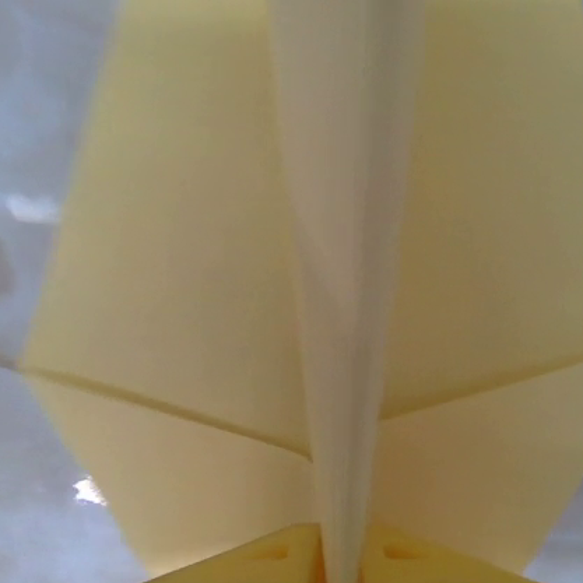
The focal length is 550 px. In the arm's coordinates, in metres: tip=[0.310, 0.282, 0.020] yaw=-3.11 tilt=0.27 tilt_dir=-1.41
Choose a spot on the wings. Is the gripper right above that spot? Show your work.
Wings: pixel (169, 280)
Spot straight below the gripper: (341, 515)
Error right in the picture ≈ -0.031 m
Error up in the picture ≈ 0.045 m
Picture right, in the arm's axes = (cos(yaw), sin(yaw)) = (cos(-3.11), sin(-3.11)) = (-1.000, -0.032)
Picture up, in the arm's axes = (-sin(yaw), cos(yaw)) = (0.032, -1.000)
Move = error right · picture right + error up · picture up = -0.031 · (-1.000, -0.032) + 0.045 · (0.032, -1.000) = (0.032, -0.044) m
Target = tip + move = (0.310, 0.282) + (0.032, -0.044) = (0.342, 0.238) m
Length of the move = √(0.032² + (-0.044)²) = 0.054 m
Lined up (within 0.02 m)? 0.054 ≥ 0.02, so no
